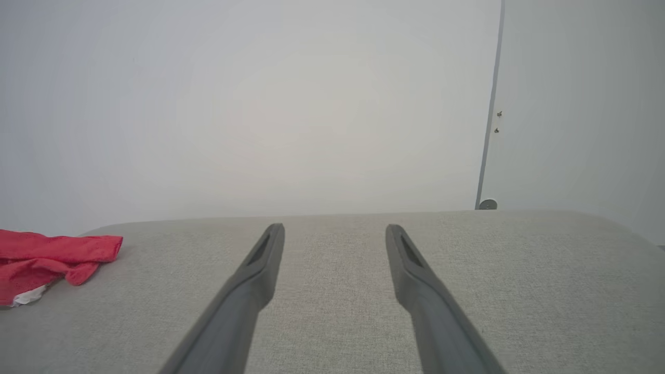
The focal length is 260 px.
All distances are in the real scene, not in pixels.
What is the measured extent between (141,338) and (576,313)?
0.44m

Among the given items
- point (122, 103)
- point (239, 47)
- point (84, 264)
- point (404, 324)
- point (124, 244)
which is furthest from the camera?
point (122, 103)

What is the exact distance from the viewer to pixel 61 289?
0.36 m

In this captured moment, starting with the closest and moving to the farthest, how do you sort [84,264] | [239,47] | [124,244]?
[84,264] < [124,244] < [239,47]

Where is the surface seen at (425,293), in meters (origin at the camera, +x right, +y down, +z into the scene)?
(0.027, 0.031, 0.075)

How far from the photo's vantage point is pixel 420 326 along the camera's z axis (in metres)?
0.07

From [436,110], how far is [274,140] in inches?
14.45

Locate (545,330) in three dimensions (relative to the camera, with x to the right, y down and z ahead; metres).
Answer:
(0.193, 0.130, 0.227)

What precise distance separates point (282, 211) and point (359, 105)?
33.6 centimetres

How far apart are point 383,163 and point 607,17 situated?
0.51m

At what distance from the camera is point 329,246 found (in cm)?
37.2

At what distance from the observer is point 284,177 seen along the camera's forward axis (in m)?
0.65

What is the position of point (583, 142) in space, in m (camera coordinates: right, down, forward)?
(0.569, -0.103, 0.567)

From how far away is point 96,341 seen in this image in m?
0.27

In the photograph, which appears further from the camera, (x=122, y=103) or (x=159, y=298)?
(x=122, y=103)

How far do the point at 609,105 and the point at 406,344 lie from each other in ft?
2.23

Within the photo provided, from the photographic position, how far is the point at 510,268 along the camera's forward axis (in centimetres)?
29.9

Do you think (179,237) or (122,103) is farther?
(122,103)

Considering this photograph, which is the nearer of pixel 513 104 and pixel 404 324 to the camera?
pixel 404 324

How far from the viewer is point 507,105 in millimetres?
562

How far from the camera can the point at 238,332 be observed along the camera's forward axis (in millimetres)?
69

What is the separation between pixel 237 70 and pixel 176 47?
141 mm

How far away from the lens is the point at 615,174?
58.4cm
